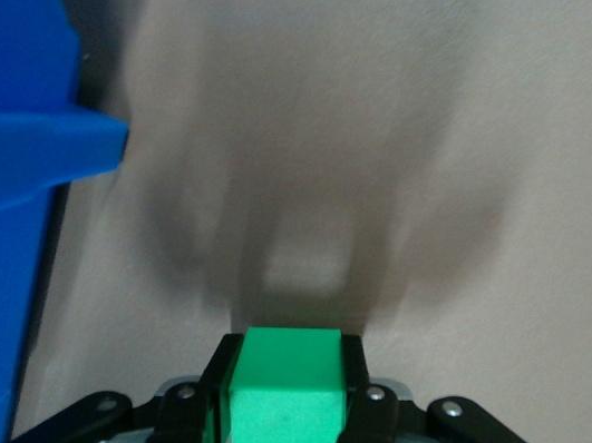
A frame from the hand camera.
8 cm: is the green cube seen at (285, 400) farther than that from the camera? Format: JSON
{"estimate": true}

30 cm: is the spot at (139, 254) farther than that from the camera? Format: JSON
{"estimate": false}

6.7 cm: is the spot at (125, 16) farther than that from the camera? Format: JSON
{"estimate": true}

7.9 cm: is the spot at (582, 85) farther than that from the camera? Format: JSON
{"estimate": true}

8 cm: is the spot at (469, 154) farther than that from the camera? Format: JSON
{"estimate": true}

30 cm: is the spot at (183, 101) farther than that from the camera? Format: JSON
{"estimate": false}

